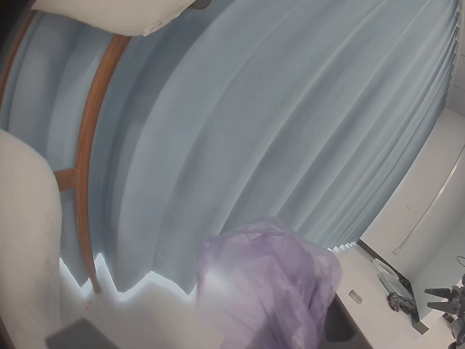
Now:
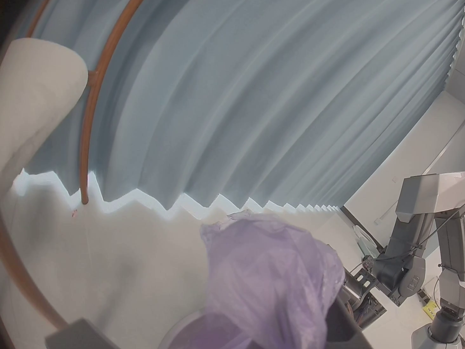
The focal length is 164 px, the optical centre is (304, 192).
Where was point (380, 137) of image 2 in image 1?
[393, 170]
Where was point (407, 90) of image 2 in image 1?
[415, 120]
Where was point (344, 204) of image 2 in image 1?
[360, 237]
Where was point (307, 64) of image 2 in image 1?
[328, 125]
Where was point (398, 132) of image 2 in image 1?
[408, 159]
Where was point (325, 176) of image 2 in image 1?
[343, 220]
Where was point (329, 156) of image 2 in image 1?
[347, 202]
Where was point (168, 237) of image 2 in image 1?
[194, 322]
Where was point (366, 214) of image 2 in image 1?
[384, 245]
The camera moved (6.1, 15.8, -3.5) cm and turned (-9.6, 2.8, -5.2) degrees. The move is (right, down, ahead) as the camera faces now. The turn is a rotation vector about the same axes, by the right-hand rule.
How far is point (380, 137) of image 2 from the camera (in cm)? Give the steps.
Match in image 1: (393, 170)
Lens distortion: too large to triangulate
Depth by eye ≈ 149.5 cm
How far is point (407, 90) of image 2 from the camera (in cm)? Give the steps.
Match in image 1: (415, 120)
Lens distortion: too large to triangulate
Depth by eye ≈ 110.9 cm
